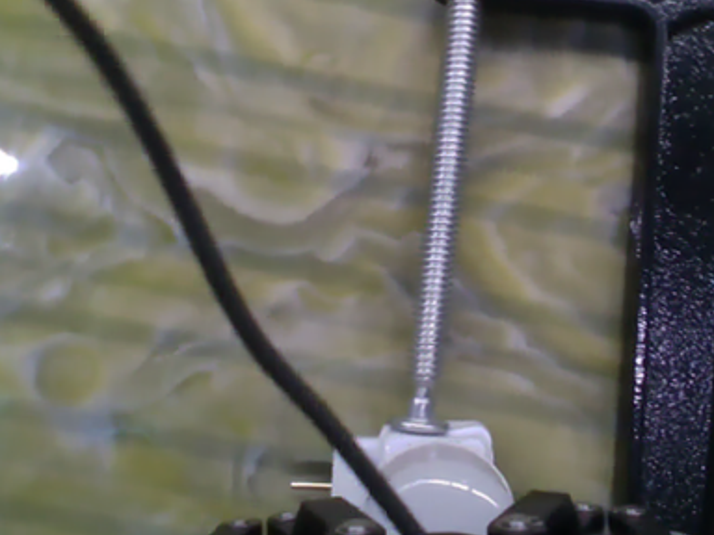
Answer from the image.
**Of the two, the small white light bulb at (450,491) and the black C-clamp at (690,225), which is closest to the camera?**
Looks like the small white light bulb.

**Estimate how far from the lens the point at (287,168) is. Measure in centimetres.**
About 35.9 cm.

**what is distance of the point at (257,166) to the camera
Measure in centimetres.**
The depth is 36.1 cm.

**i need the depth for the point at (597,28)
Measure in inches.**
I'd estimate 13.7 in.

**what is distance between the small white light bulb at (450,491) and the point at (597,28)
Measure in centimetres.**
Close to 22.5 cm.

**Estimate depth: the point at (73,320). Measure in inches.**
Approximately 14.4 in.

